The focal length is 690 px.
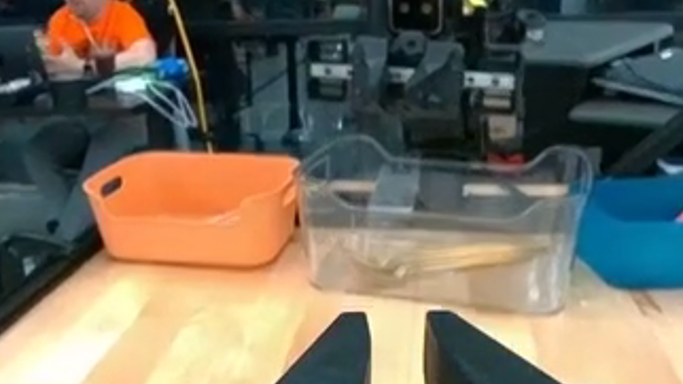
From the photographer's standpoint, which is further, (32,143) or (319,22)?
(319,22)

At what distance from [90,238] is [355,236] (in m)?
0.29

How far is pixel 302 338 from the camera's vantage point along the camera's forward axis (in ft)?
1.77

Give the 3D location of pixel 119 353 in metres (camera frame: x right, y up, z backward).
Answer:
(-0.172, -0.125, -0.522)

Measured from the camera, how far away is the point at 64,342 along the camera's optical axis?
537mm

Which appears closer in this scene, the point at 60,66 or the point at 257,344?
the point at 257,344

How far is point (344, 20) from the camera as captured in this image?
3591 millimetres

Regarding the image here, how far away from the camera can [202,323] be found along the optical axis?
1.856 ft

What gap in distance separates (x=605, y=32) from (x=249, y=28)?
7.957 ft

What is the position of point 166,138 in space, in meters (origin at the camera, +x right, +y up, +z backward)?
(-0.611, 0.183, -2.388)

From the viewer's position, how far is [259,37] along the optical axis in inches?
139.28

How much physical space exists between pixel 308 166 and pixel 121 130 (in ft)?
7.05

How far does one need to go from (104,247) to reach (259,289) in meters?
0.20

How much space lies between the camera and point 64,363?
1.660 feet

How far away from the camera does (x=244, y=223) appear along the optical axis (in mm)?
651

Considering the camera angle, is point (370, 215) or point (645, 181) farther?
point (645, 181)

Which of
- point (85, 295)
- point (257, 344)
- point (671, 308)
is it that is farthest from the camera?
point (85, 295)

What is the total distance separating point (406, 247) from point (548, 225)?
120 mm

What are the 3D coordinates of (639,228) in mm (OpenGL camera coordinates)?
(256, -31, -594)

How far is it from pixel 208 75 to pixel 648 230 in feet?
10.49

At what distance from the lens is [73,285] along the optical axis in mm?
637

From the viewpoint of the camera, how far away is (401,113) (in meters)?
0.58

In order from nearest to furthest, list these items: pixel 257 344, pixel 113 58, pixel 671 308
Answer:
pixel 257 344 < pixel 671 308 < pixel 113 58
